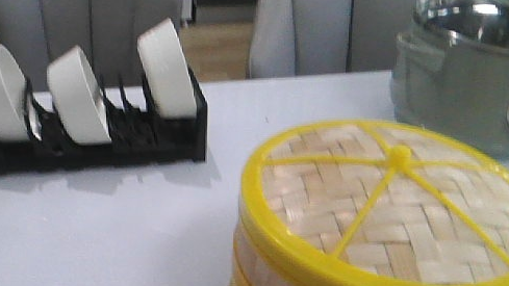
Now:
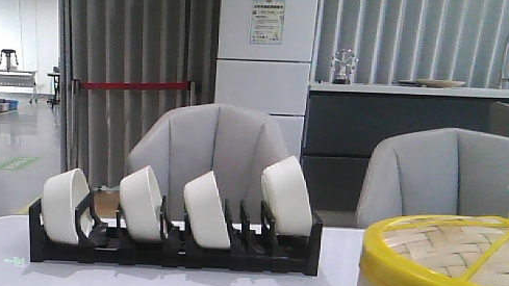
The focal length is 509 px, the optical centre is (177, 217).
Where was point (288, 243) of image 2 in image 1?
[175, 127]
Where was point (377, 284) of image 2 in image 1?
[253, 246]
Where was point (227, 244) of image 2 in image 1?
[107, 138]
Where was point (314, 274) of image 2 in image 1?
[203, 158]
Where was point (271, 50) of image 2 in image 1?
out of view
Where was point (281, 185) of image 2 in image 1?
[159, 65]
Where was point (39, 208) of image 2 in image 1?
out of view
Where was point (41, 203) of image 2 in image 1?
out of view
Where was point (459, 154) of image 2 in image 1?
out of view
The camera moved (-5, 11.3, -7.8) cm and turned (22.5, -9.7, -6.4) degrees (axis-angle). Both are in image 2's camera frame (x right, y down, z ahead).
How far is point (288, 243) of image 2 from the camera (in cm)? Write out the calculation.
Same point in image 1: (175, 127)
Lens distortion: small
Without the rotation = (175, 127) rotated by (-22.5, 9.7, 6.4) degrees = (262, 335)
Parallax in y = 335 - 243 = 92 px
Pixels from centre = 335 - 217 = 118 px
Depth = (focal length × move down - pixels from centre × move ahead) / parallax = (509 × 11.3 - 118 × (-7.8)) / 92 = (5751.7 - (-920.4)) / 92 = 6672.1 / 92 = 72.5 cm
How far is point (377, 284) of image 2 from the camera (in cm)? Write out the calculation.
Same point in image 1: (253, 246)
Lens distortion: small
Without the rotation = (253, 246) rotated by (-22.5, 9.7, 6.4) degrees = (343, 485)
Parallax in y = 485 - 284 = 201 px
Pixels from centre = 485 - 217 = 268 px
Depth = (focal length × move down - pixels from centre × move ahead) / parallax = (509 × 11.3 - 268 × (-7.8)) / 201 = (5751.7 - (-2090.4)) / 201 = 7842.1 / 201 = 39.0 cm
